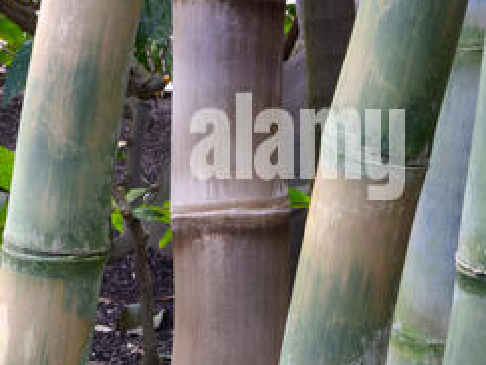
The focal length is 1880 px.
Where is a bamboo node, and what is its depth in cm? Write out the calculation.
Position in the image: (231, 215)
Endpoints: (171, 217), (290, 211)
Size in pixels = sqrt((290 - 171)^2 + (217 - 211)^2) = 119 px
Actual size: about 11.7 cm
Depth = focal length * actual size / size in pixels = 1880 * 11.7 / 119 = 184.8 cm
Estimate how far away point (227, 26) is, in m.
1.826
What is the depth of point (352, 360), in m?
1.683
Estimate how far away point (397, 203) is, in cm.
167.8
